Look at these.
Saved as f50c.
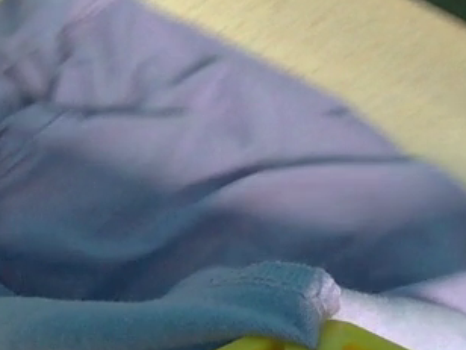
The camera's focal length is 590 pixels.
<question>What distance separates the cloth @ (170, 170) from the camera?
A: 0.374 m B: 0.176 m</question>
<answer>A</answer>
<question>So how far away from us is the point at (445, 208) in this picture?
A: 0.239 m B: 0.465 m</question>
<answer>B</answer>
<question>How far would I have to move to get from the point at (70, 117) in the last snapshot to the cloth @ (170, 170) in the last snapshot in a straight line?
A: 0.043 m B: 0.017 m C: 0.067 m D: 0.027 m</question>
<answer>C</answer>
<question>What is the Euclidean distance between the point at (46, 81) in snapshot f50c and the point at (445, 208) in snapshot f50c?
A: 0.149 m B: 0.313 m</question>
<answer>B</answer>
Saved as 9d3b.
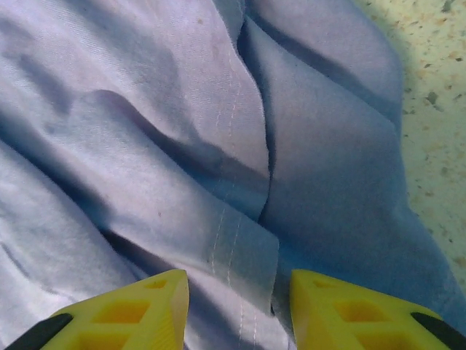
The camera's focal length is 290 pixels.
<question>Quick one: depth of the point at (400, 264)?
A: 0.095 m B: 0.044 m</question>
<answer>A</answer>
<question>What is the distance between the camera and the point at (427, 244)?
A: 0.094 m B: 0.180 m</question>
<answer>A</answer>
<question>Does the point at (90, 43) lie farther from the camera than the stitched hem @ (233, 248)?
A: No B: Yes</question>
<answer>B</answer>
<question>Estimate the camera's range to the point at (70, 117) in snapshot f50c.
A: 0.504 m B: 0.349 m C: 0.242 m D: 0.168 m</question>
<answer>B</answer>
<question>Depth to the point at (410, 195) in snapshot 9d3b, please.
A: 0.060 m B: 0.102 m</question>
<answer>B</answer>
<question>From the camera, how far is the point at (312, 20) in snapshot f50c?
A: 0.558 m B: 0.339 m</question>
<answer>A</answer>
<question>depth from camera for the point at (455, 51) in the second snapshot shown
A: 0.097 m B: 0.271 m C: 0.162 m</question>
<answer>A</answer>
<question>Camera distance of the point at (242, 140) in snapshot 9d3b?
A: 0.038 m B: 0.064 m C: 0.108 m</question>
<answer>C</answer>
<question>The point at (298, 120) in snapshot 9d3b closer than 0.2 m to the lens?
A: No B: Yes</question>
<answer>B</answer>
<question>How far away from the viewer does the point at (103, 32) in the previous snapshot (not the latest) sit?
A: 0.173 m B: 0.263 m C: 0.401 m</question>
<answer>C</answer>
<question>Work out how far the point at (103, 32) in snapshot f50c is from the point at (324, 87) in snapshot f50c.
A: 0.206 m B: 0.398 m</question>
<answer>A</answer>
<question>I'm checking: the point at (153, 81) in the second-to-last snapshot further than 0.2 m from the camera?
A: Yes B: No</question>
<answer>A</answer>
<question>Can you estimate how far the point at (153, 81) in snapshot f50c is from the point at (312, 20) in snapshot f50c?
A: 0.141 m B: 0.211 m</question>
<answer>B</answer>
